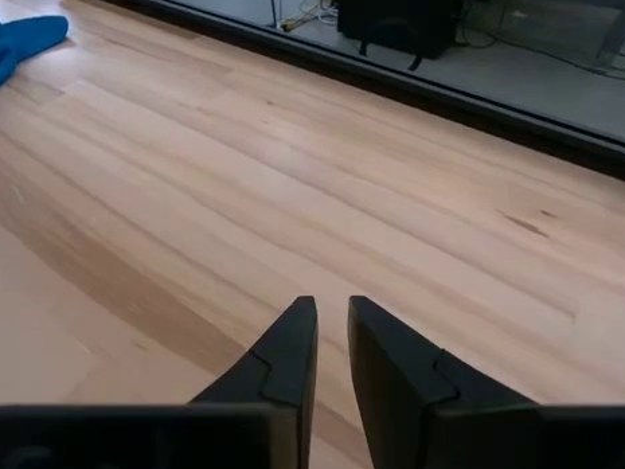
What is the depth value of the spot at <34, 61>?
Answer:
40.3 centimeters.
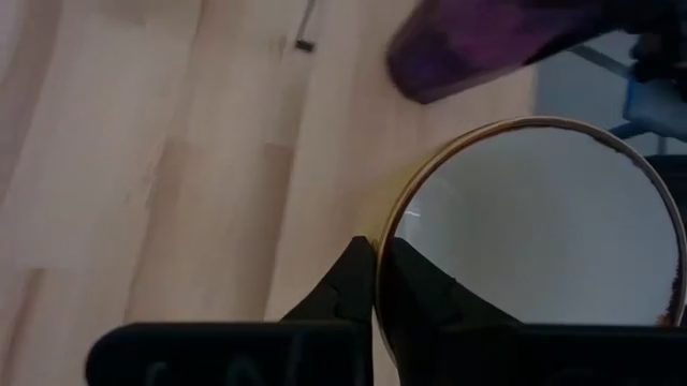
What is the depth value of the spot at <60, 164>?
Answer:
30.7 centimeters.
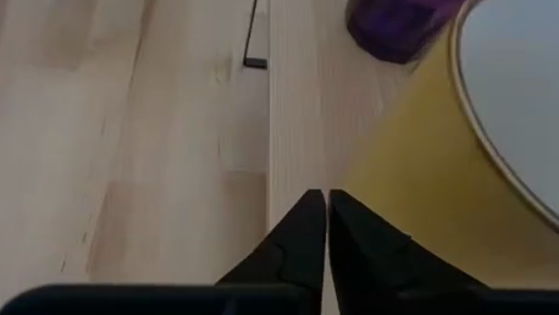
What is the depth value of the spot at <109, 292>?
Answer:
3.6 centimeters.
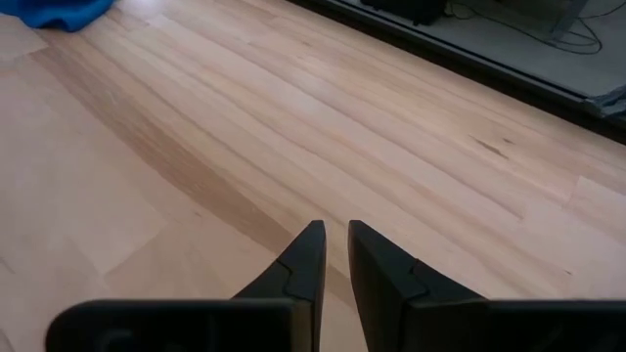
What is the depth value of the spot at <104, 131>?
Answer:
25.0 centimeters.
